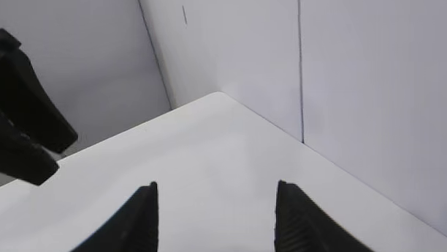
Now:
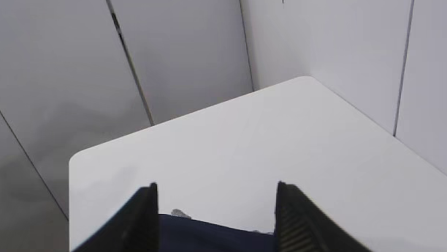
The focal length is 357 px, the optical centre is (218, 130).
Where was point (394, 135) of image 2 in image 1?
[302, 142]
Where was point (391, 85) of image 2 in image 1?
[294, 94]
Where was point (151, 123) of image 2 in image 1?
[63, 156]
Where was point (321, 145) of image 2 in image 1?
[237, 159]
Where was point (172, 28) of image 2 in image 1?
[76, 53]
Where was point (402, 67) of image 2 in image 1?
[300, 76]
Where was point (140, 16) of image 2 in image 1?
[37, 42]
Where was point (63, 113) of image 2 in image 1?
out of view
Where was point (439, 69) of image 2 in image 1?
[332, 77]
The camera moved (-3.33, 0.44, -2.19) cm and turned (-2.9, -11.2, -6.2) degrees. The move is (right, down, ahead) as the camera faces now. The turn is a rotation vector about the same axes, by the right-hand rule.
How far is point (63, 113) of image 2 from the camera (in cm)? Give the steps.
Same point in image 1: out of view, so can't triangulate
Depth by eye ≈ 112.3 cm
